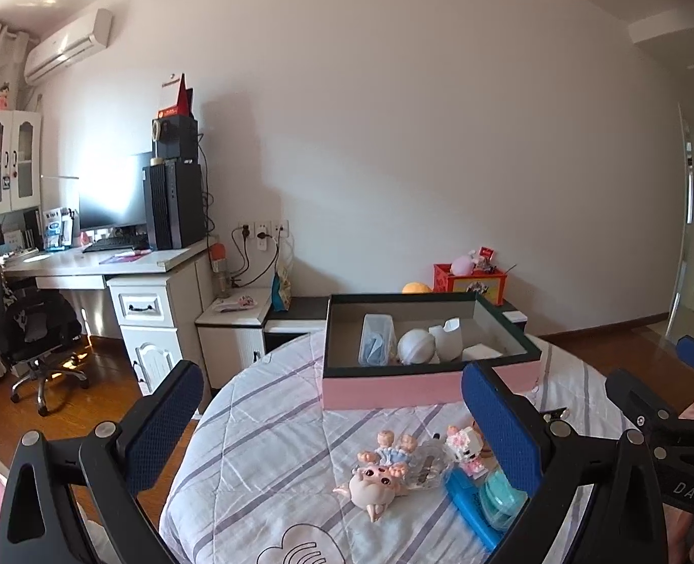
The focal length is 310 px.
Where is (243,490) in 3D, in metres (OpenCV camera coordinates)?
(-0.088, 0.185, 0.220)

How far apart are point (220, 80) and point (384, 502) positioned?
170.8 centimetres

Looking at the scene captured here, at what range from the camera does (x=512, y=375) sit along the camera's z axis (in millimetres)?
341

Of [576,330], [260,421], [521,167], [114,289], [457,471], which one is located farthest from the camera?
[576,330]

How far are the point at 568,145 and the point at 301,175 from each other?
5.222 ft

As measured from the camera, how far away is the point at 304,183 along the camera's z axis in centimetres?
141.7

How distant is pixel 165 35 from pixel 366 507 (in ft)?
6.82

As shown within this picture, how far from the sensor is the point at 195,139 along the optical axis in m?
1.22

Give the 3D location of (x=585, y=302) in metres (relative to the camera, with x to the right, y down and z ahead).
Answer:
(1.650, 0.152, 1.694)

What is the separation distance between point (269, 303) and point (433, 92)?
1.31 metres

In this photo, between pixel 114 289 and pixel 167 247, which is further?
pixel 167 247

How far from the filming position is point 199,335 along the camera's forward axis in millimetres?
1207

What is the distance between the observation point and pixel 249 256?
148.2 cm

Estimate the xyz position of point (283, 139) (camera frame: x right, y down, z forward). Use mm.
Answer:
(-295, -673, 1350)

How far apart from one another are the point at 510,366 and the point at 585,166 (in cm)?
188.5

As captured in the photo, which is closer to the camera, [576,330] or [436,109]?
[436,109]

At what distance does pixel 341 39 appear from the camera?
1213mm

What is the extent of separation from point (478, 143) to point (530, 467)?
5.437 ft

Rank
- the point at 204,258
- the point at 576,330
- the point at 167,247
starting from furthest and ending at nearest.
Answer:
the point at 576,330, the point at 204,258, the point at 167,247

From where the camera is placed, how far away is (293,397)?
0.36m

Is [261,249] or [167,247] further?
[261,249]

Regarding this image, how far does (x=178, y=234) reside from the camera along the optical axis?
1132 millimetres

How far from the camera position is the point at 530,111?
1342mm
